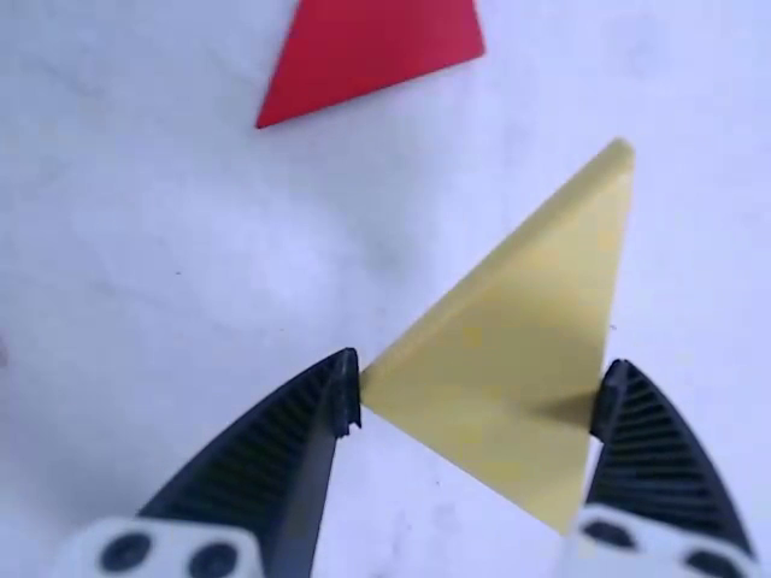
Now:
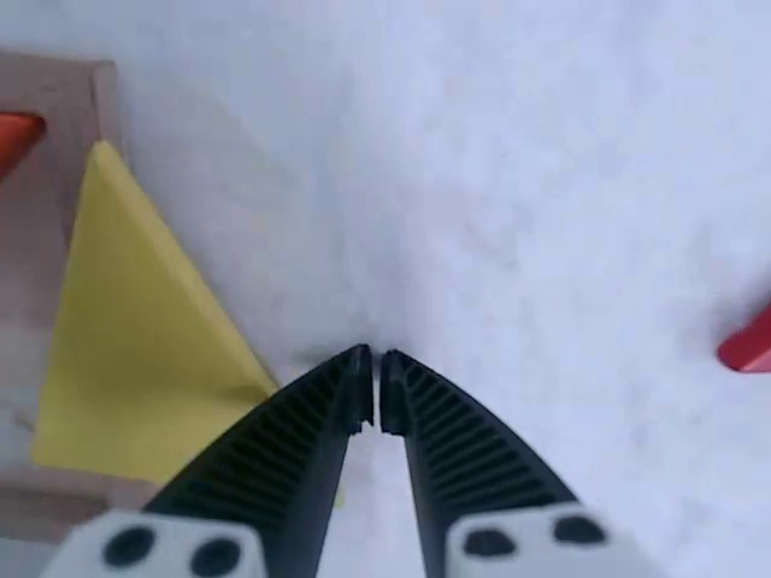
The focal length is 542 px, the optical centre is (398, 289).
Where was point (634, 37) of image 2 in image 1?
out of view
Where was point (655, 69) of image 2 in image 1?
out of view
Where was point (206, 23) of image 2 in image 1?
out of view
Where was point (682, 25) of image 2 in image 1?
out of view
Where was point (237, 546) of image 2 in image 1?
on the gripper
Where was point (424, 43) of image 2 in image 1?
out of view
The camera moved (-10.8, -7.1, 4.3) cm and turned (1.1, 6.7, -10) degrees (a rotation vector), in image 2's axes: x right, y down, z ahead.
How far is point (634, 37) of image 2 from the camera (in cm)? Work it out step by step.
Match in image 1: out of view, so can't triangulate
Depth ~ 10.2 cm
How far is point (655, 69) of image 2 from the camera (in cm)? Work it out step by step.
Match in image 1: out of view, so can't triangulate
Depth ~ 10.4 cm
